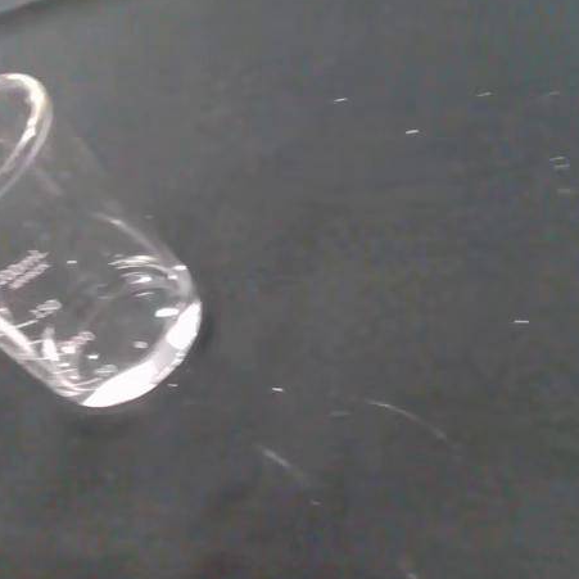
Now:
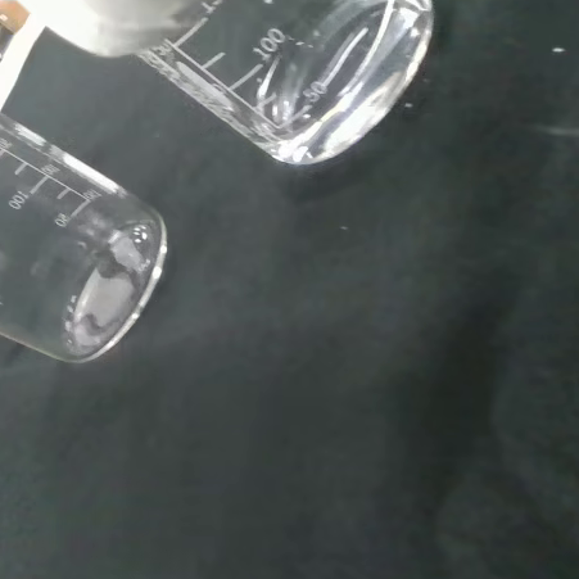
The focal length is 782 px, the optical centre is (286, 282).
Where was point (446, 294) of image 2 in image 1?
[180, 563]
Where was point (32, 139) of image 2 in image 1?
out of view
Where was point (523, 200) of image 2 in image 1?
[241, 503]
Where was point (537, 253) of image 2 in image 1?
[244, 549]
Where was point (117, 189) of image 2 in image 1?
out of view
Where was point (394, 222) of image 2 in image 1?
[150, 486]
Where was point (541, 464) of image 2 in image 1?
out of view
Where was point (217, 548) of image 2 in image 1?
out of view
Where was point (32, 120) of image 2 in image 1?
out of view
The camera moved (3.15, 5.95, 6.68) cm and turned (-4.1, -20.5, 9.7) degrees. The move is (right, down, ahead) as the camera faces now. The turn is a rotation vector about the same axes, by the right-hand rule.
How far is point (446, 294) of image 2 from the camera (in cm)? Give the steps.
Same point in image 1: (180, 563)
Lens distortion: small
Corrected for the turn = (180, 563) rotated by (4.1, 20.5, -9.7) degrees = (506, 497)
Shift in y = 497 - 294 = 203 px
Pixels from centre = 497 - 282 = 215 px
Depth = (focal length × move down - pixels from centre × move ahead) / shift = (782 × 5.95 - 215 × 6.68) / 203 = (4652.9 - 1436.2) / 203 = 3216.7 / 203 = 15.8 cm
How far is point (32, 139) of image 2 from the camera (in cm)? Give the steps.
Same point in image 1: out of view, so can't triangulate
Depth ≈ 25.1 cm
